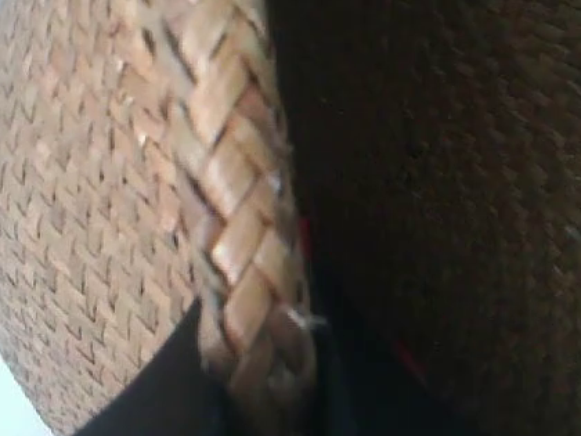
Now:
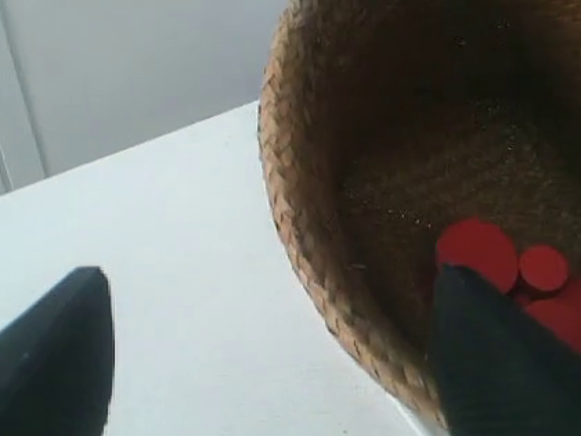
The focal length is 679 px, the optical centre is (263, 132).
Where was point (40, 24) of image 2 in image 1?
out of view
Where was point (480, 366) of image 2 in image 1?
on the gripper
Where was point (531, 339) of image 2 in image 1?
on the gripper
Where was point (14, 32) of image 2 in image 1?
out of view
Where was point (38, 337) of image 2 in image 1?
on the gripper
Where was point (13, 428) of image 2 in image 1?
on the gripper
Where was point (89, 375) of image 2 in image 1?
on the gripper
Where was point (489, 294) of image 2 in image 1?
on the gripper
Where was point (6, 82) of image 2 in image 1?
out of view
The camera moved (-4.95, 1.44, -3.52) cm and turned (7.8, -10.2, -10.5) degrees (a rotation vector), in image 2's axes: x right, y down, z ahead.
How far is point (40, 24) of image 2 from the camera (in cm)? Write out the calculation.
Match in image 1: out of view, so can't triangulate
Depth by eye ≈ 98.9 cm
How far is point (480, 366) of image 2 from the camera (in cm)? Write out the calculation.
Match in image 1: it moves with the camera, so can't triangulate
Depth by eye ≈ 9.5 cm
